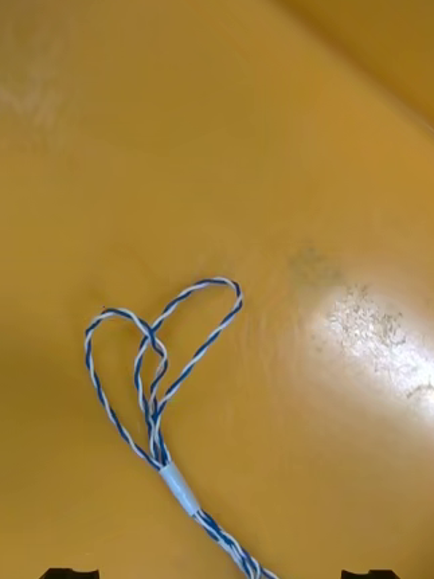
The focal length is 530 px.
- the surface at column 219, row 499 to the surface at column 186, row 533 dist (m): 0.018
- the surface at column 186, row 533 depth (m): 0.186
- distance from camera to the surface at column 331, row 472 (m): 0.194
